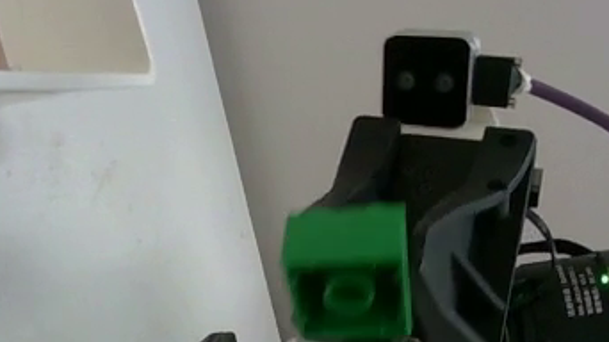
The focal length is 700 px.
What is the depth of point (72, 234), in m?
0.429
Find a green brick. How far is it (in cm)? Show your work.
Location: (344, 262)
Edge pixels: (341, 208), (350, 341)
Size in the image = √((350 - 341)² + (341 - 208)²) = 133 px
Real size ≈ 3.6 cm
Depth = focal length · real size / size in the image = 700 · 3.6 / 133 = 18.9 cm
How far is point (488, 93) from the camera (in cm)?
31.8
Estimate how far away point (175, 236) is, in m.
0.580
